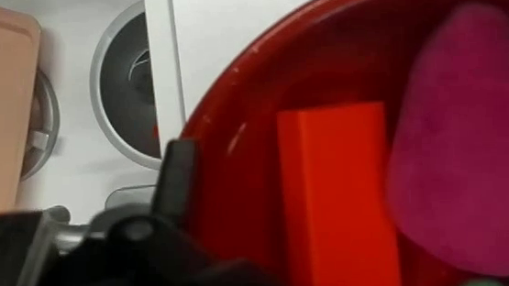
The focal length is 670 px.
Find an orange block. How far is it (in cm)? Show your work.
Position in the image: (333, 144)
Edges: (285, 215), (385, 207)
Apparent size = √((385 - 285)² + (215 - 207)²) = 100 px
Real size ≈ 2.8 cm
Depth = focal length · real size / apparent size = 670 · 2.8 / 100 = 18.8 cm
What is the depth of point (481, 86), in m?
0.166
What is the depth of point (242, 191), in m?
0.194
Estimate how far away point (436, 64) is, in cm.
17.0
